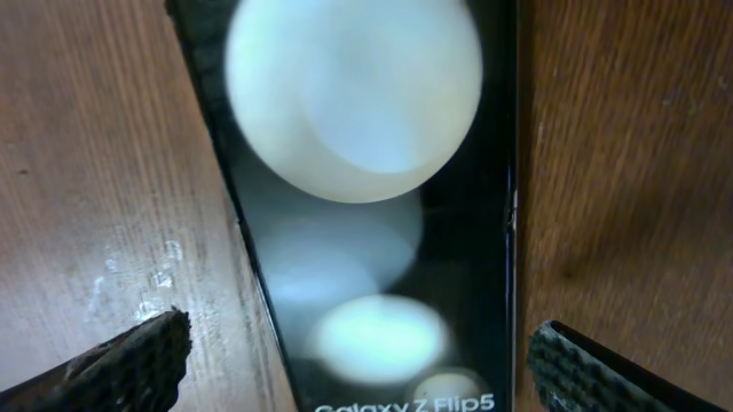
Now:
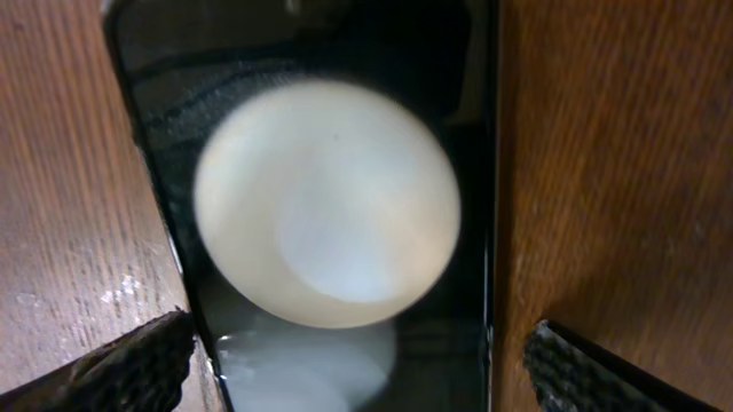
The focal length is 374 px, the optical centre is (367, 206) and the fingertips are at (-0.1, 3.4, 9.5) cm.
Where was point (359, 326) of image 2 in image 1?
[387, 199]
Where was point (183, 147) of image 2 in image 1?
[212, 14]
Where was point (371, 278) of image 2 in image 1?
[397, 146]
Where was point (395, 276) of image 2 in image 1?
[421, 142]
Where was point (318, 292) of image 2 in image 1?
[346, 163]
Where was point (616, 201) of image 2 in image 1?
[637, 59]
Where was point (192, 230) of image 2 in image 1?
[225, 106]
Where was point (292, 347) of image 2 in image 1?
[323, 227]
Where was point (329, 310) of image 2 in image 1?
[357, 182]
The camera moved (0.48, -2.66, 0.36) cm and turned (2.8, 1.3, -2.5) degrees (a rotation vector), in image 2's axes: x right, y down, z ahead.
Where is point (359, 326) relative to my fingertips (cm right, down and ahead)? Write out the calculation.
Same point in image 1: (387, 199)
Lens distortion: small
Corrected for the turn = (387, 199) rotated by (-2.8, -1.3, 2.5) degrees = (378, 218)
Shift in y = 218 - 326 = -108 px
Pixels from centre = 218 - 206 = 12 px
Depth = (focal length · move down - pixels from centre · move ahead) / shift = (374 · (-2.66) - 12 · 0.36) / (-108) = (-994.84 - 4.32) / (-108) = -999.16 / (-108) = 9.3 cm
Right of the camera = (x - centre x) · depth / focal length = (359 - 367) · 9.3 / 374 = -0.2 cm
Down from the camera = (y - centre y) · depth / focal length = (326 - 206) · 9.3 / 374 = 3.0 cm
From the fingertips = (right, down, depth) - fingertips = (-0.2, 3.0, 9.3) - (-0.1, 3.4, 9.5) = (-0.1, -0.4, -0.2) cm
Between the fingers? yes
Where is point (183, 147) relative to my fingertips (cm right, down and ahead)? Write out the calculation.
Same point in image 1: (212, 14)
Lens distortion: small
Corrected for the turn = (212, 14) rotated by (-2.8, -1.3, 2.5) degrees = (214, 28)
Shift in y = 28 - 147 = -119 px
Pixels from centre = 28 - 206 = -178 px
Depth = (focal length · move down - pixels from centre · move ahead) / shift = (374 · (-2.66) - (-178) · 0.36) / (-119) = (-994.84 - (-64.08)) / (-119) = -930.76 / (-119) = 7.8 cm
Right of the camera = (x - centre x) · depth / focal length = (183 - 367) · 7.8 / 374 = -3.8 cm
Down from the camera = (y - centre y) · depth / focal length = (147 - 206) · 7.8 / 374 = -1.2 cm
From the fingertips = (right, down, depth) - fingertips = (-3.8, -1.2, 7.8) - (-0.1, 3.4, 9.5) = (-3.7, -4.6, -1.7) cm
Between the fingers? no
